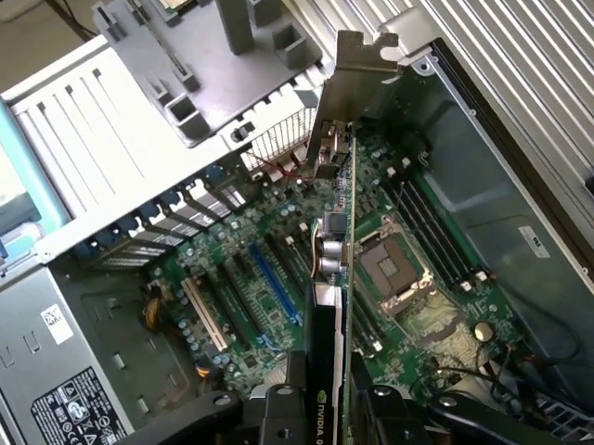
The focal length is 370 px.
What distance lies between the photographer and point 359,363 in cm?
12.2

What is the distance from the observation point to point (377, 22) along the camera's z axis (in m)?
0.463

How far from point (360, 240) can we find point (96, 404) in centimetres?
28.4

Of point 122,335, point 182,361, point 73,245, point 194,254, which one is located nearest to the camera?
point 73,245

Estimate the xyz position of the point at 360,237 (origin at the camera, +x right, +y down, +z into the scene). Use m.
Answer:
(0.072, 0.012, 0.408)

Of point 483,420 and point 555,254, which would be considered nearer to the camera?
point 483,420

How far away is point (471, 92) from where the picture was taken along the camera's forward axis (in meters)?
0.271

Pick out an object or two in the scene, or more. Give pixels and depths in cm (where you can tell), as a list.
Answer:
- CPU socket (396,271): 40.3 cm
- gpu (345,269)
- bracket (351,84)

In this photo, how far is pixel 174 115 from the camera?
413 millimetres

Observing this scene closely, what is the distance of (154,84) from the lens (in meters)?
0.438

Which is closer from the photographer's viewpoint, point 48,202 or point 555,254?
point 555,254

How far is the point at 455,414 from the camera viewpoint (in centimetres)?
8.8

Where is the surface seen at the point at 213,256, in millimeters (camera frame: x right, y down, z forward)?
(-93, 33, 410)

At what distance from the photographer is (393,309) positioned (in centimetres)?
39.5

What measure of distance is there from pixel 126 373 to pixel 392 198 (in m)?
0.310

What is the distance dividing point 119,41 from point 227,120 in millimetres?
175

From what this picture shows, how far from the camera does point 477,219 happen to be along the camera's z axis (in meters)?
0.363

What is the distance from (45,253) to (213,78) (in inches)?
11.37
